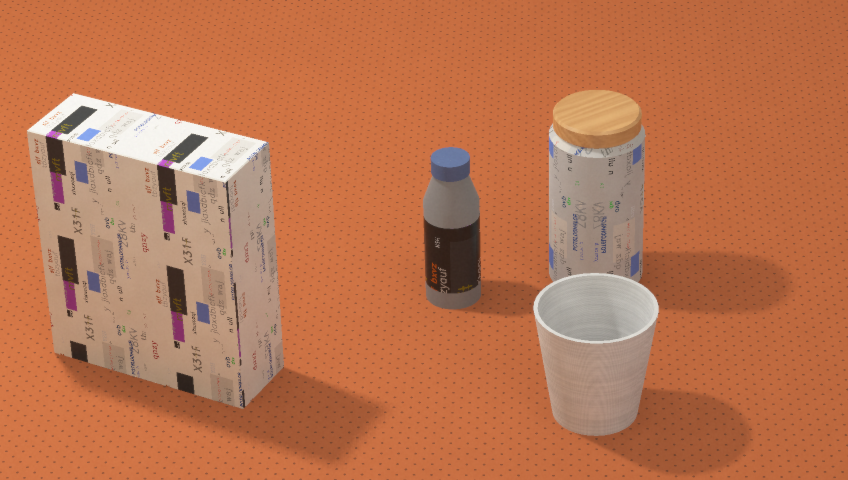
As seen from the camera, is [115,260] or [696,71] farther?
[696,71]

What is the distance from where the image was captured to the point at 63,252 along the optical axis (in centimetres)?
198.2

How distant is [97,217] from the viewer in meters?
1.946

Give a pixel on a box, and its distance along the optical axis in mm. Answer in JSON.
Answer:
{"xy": [158, 248], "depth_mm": 1933}

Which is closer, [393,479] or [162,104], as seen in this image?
[393,479]

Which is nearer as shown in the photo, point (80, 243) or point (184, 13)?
point (80, 243)

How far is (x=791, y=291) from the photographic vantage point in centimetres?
208.8

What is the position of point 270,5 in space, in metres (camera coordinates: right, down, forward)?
(-0.146, -0.222, 2.517)

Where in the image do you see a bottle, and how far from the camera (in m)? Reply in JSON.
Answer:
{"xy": [452, 232], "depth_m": 2.041}

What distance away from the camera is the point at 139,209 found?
6.305 ft

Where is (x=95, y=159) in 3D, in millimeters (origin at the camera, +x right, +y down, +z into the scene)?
(-237, -58, 1917)

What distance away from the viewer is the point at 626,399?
1.923 meters

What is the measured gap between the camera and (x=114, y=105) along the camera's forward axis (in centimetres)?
196.3

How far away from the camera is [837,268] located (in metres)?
2.114

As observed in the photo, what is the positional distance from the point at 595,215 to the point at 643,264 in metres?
0.107

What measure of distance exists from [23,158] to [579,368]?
625 mm

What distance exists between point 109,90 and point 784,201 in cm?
61.9

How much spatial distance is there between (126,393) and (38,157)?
0.193 metres

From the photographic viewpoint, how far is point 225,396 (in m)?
1.978
